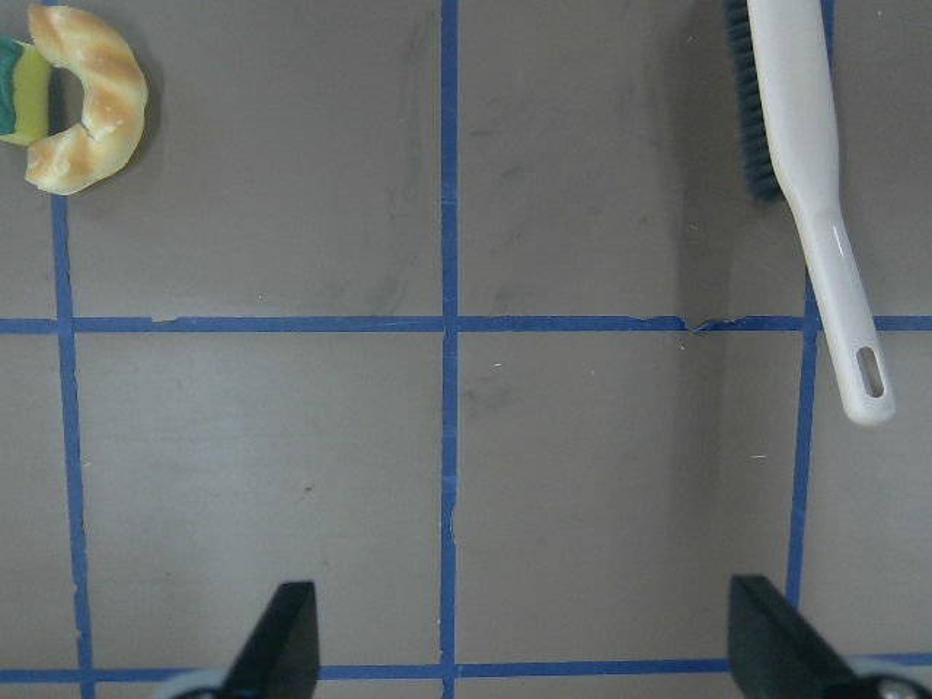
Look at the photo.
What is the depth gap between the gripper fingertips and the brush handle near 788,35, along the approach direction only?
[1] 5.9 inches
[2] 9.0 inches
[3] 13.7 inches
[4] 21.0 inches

2

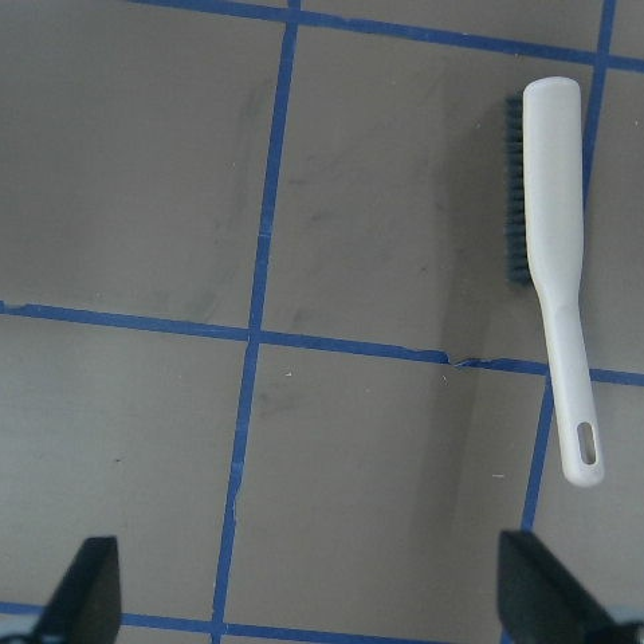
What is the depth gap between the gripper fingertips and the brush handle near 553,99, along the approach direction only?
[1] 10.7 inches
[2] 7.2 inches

1

